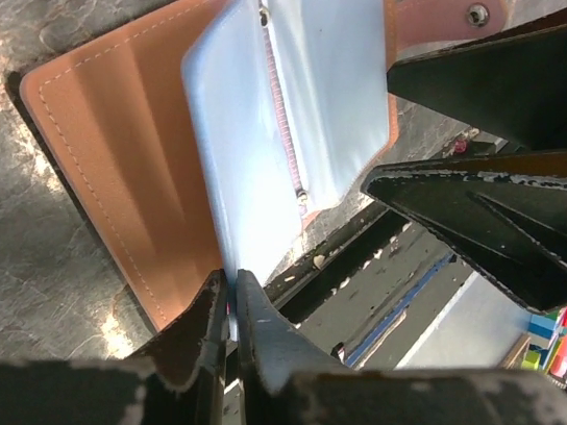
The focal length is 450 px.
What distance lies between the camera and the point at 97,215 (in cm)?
12.2

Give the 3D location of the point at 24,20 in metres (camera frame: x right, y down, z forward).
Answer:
(-0.059, -0.044, 0.098)

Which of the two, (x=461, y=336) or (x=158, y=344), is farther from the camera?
(x=461, y=336)

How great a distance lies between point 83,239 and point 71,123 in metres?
0.035

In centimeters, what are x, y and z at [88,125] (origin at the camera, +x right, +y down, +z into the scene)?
(-4.9, -2.2, 11.0)

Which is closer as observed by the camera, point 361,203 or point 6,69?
point 6,69

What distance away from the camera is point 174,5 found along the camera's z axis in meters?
0.124

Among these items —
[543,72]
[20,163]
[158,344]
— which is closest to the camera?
[158,344]

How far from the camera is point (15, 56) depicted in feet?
0.324

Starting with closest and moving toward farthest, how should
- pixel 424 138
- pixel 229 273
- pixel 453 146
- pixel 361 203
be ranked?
pixel 229 273
pixel 361 203
pixel 424 138
pixel 453 146

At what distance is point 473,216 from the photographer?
0.166 meters

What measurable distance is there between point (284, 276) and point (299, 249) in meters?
0.028

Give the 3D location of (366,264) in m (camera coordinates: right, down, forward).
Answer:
(0.046, 0.030, 0.262)

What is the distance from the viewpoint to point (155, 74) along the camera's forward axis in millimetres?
123

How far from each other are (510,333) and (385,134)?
523mm

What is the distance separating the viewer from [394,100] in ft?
0.743

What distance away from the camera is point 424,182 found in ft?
0.529

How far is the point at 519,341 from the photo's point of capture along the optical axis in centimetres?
69.5

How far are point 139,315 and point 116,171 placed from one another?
52mm

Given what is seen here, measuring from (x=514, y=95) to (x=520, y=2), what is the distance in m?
0.171

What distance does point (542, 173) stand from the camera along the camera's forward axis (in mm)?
143

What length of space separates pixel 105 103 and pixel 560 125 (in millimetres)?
191

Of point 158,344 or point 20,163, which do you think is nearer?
point 158,344
